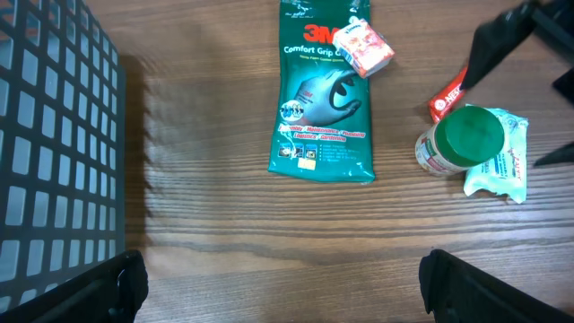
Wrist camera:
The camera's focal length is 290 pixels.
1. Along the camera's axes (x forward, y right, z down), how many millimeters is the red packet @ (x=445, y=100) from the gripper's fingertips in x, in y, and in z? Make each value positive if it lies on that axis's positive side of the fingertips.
(308, 220, -120)
